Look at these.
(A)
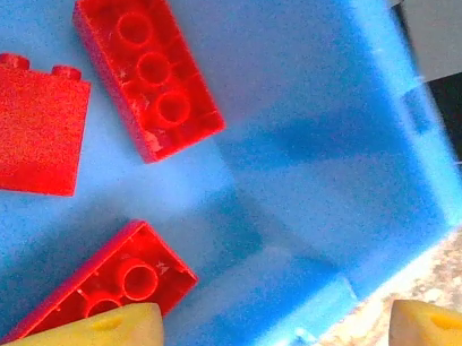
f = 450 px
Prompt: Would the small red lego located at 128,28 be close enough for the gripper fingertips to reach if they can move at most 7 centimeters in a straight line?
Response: No

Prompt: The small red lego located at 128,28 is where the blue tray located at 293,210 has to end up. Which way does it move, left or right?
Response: Left

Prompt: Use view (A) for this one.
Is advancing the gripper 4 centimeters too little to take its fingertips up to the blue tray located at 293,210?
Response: Yes

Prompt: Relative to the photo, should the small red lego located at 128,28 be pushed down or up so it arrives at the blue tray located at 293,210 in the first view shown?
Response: Down

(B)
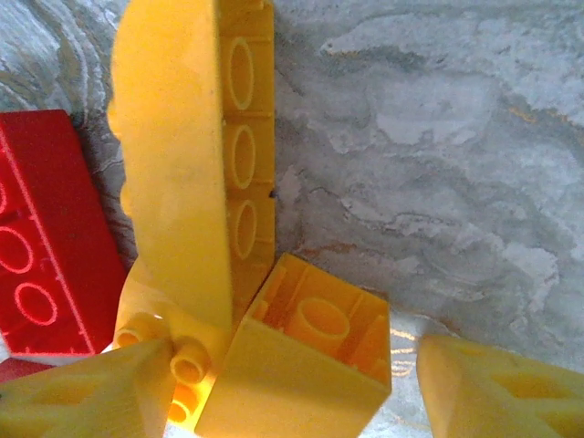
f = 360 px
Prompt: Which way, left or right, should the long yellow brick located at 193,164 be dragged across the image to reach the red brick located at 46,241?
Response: Left

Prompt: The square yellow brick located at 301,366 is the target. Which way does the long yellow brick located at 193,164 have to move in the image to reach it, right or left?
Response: Right

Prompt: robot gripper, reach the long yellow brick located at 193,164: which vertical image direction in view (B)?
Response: Up

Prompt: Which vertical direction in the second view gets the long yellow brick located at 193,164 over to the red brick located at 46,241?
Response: Down

